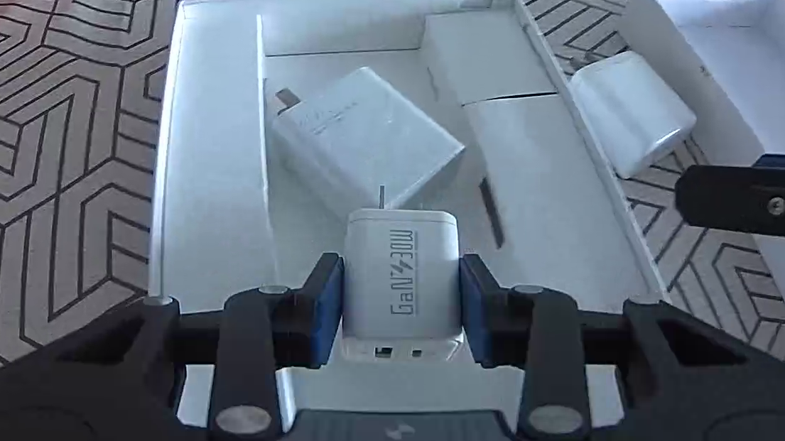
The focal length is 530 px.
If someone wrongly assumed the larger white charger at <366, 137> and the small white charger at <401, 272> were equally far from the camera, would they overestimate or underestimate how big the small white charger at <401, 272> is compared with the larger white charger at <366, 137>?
Overestimate
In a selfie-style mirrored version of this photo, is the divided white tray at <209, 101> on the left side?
No
